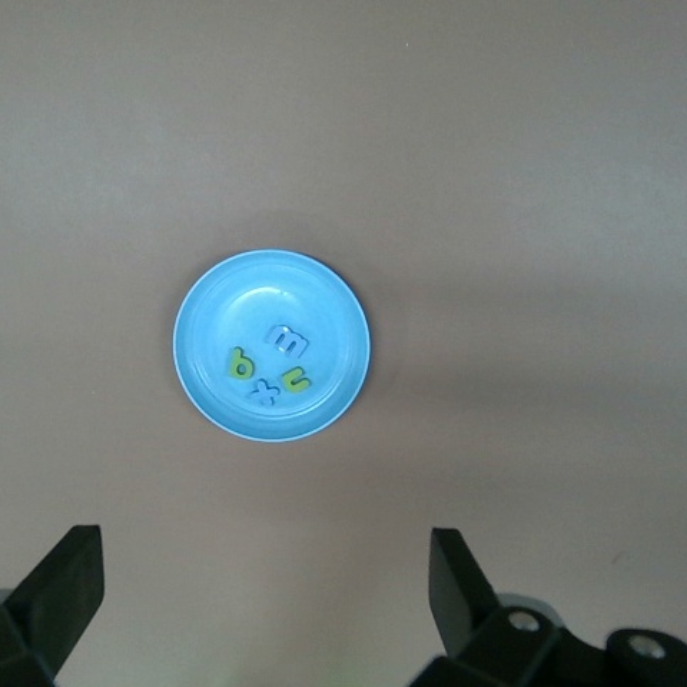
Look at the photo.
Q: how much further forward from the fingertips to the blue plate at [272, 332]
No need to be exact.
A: 42 cm.
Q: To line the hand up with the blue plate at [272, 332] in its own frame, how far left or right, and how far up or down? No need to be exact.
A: Left: 2 cm and up: 4 cm.
